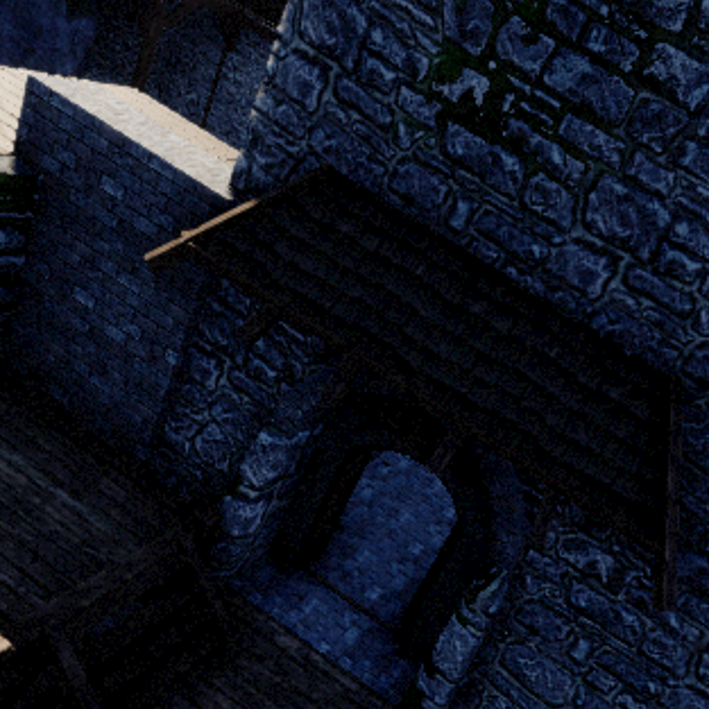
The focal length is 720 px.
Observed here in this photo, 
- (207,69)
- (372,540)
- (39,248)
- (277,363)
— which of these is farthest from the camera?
(207,69)

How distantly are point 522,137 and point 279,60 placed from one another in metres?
2.83

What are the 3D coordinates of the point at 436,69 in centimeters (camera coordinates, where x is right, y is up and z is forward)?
(85, 275, 724)

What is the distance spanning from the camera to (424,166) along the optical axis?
7499 millimetres

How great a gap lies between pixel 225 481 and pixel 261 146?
416 centimetres

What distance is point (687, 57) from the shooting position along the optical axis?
19.9ft

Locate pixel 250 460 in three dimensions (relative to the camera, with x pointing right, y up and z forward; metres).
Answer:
(-1.18, -1.33, 9.12)

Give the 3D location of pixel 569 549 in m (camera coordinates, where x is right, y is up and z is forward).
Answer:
(2.37, -2.15, 7.53)

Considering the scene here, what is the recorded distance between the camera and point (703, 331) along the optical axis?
6.41 metres

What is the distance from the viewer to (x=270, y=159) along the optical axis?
8.38 m

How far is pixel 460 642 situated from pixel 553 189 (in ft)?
17.0

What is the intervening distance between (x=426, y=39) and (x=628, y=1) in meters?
1.93

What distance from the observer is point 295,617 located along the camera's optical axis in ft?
32.5

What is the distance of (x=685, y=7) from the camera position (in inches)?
237

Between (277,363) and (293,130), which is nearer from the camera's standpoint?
(293,130)

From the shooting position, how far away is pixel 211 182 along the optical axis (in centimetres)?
892

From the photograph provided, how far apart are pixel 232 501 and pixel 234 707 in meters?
2.41

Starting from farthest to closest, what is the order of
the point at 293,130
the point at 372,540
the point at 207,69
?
the point at 207,69, the point at 372,540, the point at 293,130

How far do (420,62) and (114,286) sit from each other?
474 cm

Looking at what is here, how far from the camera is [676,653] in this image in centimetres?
715

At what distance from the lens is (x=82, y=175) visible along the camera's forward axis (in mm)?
9574

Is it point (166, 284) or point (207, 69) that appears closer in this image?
point (166, 284)

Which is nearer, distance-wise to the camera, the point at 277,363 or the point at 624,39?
the point at 624,39
